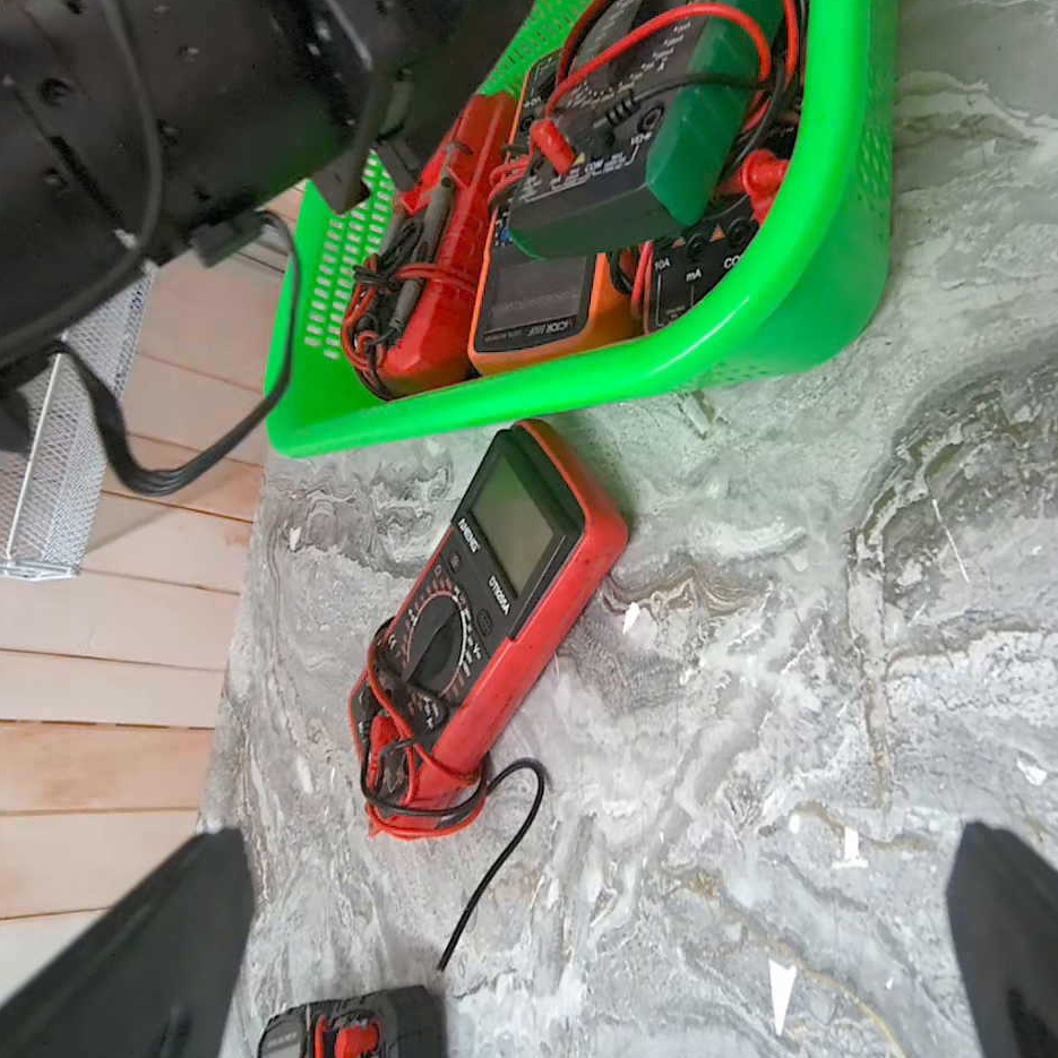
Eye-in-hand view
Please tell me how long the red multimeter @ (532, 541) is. 189 millimeters
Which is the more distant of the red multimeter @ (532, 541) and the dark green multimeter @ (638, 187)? The red multimeter
